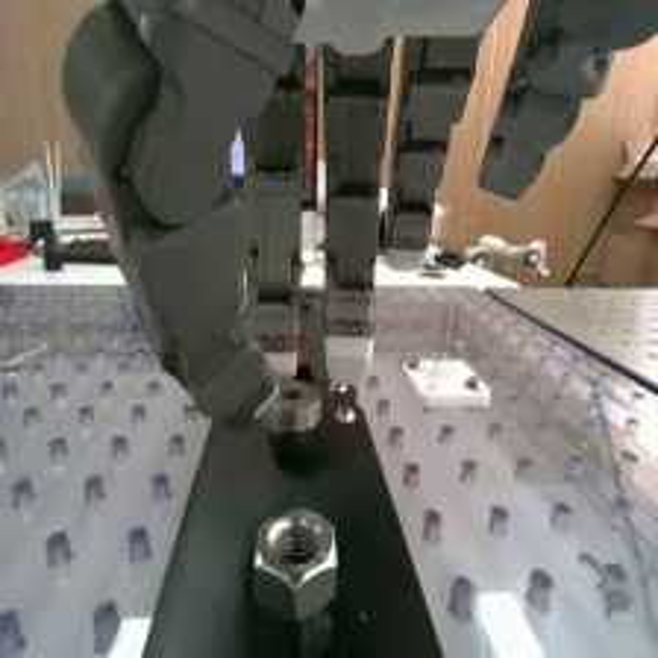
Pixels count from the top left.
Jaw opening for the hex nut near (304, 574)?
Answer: about 0.7 in
